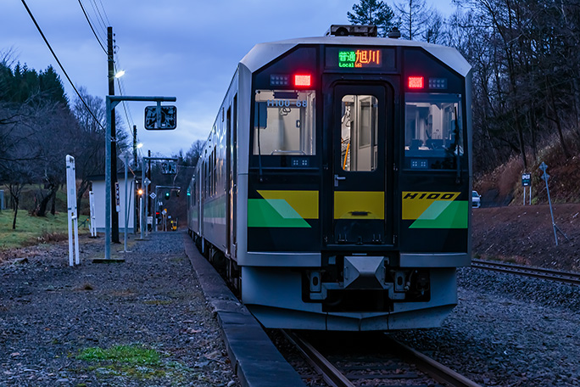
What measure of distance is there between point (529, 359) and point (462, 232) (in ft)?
4.73

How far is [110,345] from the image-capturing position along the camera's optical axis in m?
7.14

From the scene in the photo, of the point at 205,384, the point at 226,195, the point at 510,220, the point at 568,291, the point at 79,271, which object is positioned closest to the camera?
the point at 205,384

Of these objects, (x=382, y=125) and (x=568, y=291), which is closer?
(x=382, y=125)

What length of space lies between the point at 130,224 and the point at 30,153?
15218mm

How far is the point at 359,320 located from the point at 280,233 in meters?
1.25

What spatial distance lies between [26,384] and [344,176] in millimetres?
3608

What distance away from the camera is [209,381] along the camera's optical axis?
18.9 feet

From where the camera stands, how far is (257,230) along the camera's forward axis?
23.7 ft

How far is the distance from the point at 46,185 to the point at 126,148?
17.3 m

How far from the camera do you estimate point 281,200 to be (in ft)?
23.8

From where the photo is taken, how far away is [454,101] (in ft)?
24.7

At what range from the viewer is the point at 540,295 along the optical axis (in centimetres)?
1292

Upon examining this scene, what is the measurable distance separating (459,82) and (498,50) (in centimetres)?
3189

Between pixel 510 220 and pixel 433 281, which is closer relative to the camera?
pixel 433 281

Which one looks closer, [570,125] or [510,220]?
[510,220]

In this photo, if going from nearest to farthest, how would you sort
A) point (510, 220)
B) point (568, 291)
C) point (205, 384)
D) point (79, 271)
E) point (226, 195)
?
point (205, 384)
point (226, 195)
point (568, 291)
point (79, 271)
point (510, 220)

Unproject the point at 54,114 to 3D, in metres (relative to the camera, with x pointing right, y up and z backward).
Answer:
(-19.66, 6.62, -58.81)

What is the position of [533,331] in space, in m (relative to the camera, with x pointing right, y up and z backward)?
(3.13, -1.77, -9.04)

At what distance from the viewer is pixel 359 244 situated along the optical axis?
23.8 feet

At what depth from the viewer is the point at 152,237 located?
43219 mm

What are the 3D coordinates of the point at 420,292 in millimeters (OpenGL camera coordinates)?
(1388, -1054, -7508)

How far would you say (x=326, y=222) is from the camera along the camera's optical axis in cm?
725
